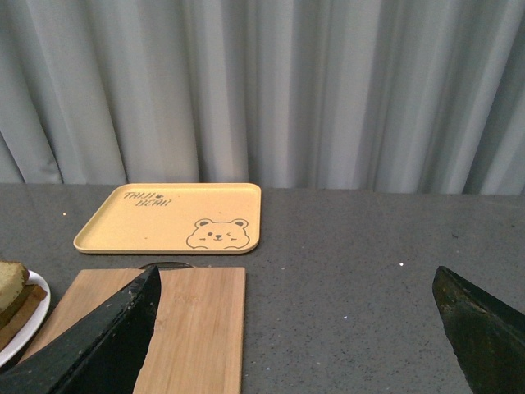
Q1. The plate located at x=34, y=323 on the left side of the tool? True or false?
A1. True.

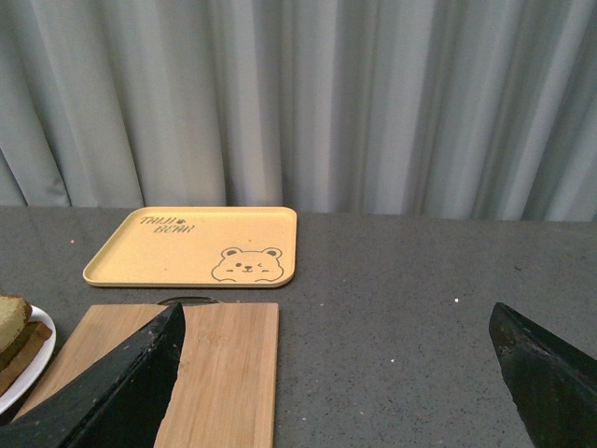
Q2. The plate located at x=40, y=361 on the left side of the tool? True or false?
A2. True.

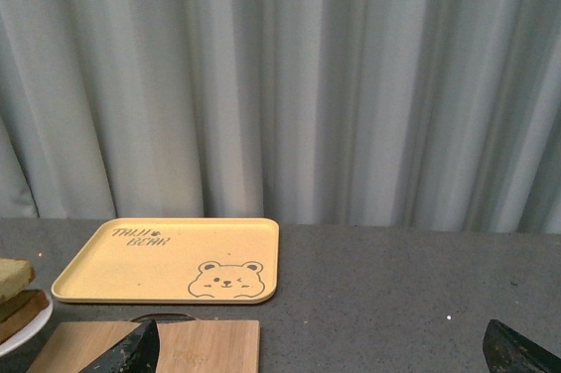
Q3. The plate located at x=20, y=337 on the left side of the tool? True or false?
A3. True.

